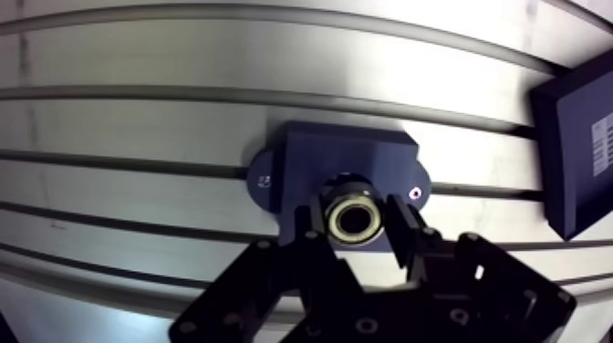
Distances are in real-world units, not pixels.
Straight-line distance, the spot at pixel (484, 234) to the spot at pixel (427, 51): 15.2 cm.
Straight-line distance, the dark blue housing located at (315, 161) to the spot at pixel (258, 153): 4.0 cm.
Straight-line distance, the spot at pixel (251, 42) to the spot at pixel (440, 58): 11.3 cm.
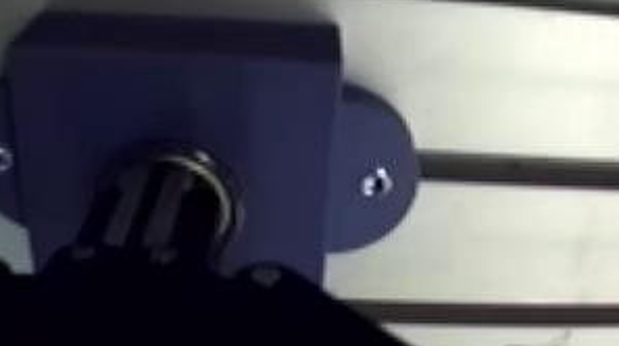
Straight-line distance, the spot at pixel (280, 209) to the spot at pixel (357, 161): 2.4 cm.
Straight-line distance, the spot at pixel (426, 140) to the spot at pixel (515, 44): 3.4 cm.
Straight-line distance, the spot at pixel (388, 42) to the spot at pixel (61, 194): 8.7 cm.
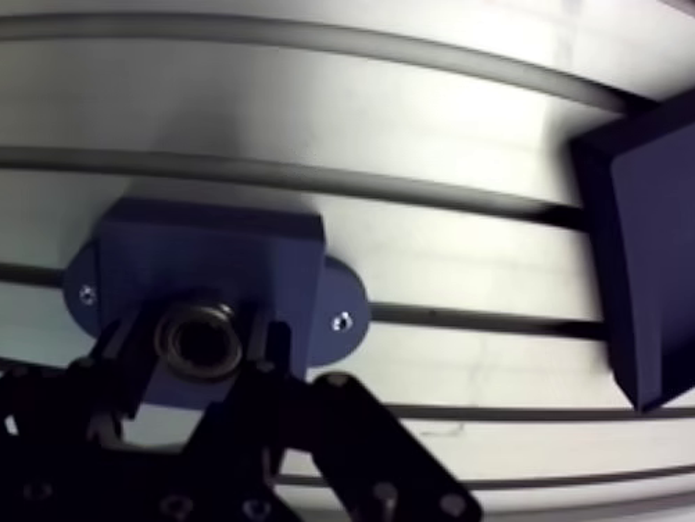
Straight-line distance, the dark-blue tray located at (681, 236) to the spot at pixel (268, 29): 18.9 cm.
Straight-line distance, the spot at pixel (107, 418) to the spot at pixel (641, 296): 18.7 cm.
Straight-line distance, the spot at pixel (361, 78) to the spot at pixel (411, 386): 13.0 cm.
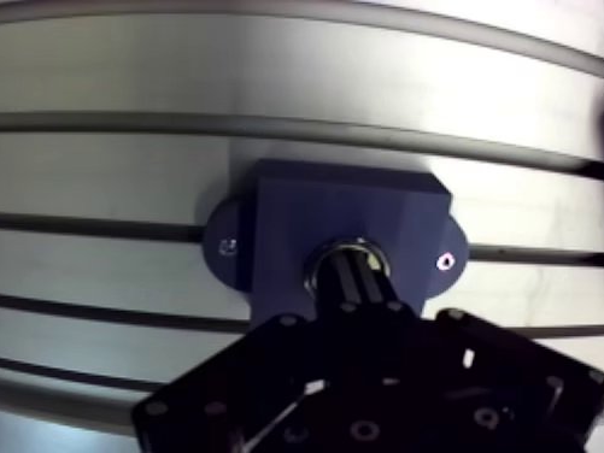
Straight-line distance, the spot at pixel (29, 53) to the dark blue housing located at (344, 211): 14.6 cm.
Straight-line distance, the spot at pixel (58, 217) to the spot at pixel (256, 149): 10.3 cm.
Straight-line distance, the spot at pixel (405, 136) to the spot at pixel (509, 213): 6.5 cm.
